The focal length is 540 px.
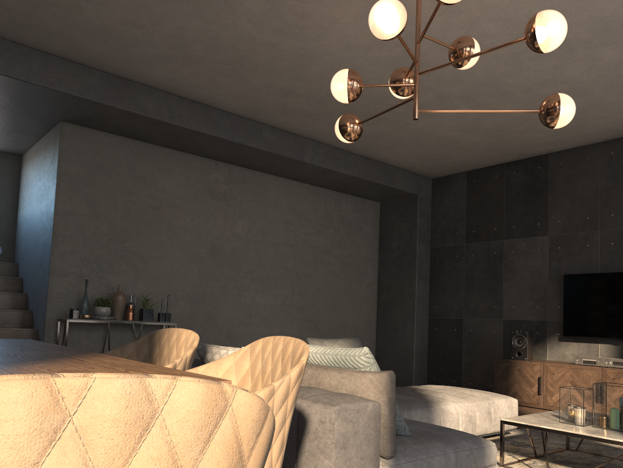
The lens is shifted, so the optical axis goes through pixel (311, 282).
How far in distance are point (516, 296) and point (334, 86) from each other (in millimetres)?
4573

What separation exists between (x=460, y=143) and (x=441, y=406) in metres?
3.69

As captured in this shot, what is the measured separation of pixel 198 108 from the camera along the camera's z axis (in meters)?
5.45

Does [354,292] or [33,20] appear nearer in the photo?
[33,20]

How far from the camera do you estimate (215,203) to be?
6.39 m

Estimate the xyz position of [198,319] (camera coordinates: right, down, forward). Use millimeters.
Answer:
(-1302, 411, 6199)

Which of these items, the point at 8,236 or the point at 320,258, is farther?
the point at 320,258

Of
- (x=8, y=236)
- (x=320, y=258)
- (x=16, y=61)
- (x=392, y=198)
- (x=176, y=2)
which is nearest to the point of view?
(x=176, y=2)

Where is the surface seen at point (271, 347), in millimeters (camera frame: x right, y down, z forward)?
(-119, 187, 1576)

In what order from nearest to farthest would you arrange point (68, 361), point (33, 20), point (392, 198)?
point (68, 361) < point (33, 20) < point (392, 198)

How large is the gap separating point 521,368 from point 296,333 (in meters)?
2.79

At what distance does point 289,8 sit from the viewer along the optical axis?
375 centimetres

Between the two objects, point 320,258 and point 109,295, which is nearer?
point 109,295

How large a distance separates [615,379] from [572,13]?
345 centimetres

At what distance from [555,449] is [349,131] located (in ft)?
9.00

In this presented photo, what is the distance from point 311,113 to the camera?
5.61 metres

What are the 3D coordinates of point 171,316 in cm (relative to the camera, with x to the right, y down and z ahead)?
(-156, 37, 599)

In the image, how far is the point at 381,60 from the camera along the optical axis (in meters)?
4.43

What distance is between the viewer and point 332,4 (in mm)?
3688

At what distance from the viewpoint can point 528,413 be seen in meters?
5.80

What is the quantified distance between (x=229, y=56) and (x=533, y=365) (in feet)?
14.6

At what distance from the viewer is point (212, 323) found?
631cm

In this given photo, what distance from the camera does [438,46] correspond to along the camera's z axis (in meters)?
4.18
